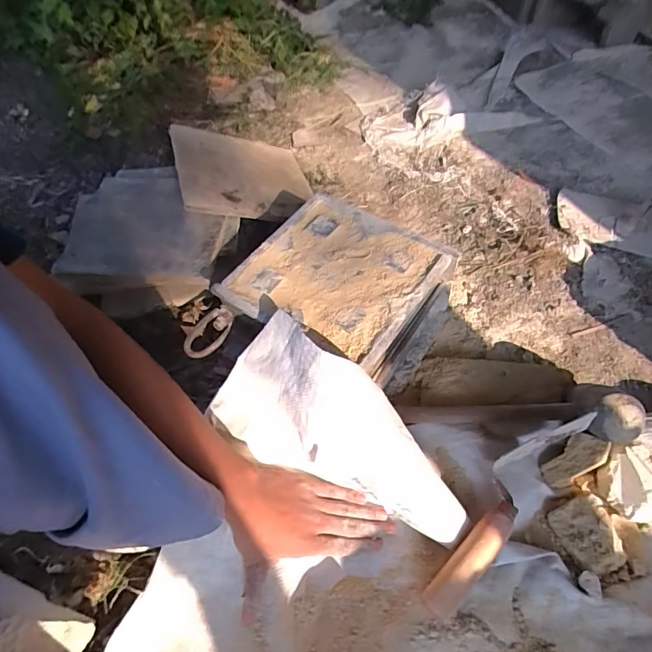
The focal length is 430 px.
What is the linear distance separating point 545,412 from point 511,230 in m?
0.36

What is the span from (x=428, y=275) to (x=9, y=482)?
453 mm

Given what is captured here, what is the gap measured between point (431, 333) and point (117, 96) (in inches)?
35.14

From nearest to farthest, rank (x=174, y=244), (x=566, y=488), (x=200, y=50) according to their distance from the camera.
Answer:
(x=566, y=488), (x=174, y=244), (x=200, y=50)

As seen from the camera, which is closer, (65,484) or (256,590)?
(65,484)

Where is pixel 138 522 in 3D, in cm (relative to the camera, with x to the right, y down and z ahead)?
(-14.5, 15.2, 32.8)

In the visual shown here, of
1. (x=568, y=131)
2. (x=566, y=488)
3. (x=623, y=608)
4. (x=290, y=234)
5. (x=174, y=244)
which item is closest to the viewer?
(x=623, y=608)

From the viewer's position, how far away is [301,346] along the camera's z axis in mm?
437

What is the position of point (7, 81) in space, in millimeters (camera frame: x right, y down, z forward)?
(-780, -598, 1040)

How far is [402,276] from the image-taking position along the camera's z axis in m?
0.54

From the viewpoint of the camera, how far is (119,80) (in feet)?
3.27

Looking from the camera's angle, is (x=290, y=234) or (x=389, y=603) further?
(x=290, y=234)

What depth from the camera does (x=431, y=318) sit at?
2.084 ft

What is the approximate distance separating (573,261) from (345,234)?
389 mm

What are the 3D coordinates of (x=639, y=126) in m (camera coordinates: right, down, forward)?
(0.696, -0.442, 0.943)

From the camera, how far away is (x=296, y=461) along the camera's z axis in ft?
1.65

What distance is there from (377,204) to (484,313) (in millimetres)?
308

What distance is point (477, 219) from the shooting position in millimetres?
780

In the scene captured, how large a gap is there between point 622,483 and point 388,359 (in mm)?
296

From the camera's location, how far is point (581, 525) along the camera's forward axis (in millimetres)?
469

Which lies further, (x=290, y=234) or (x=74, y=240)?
(x=74, y=240)

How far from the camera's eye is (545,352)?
616 mm

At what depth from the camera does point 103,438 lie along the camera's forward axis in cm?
25.2
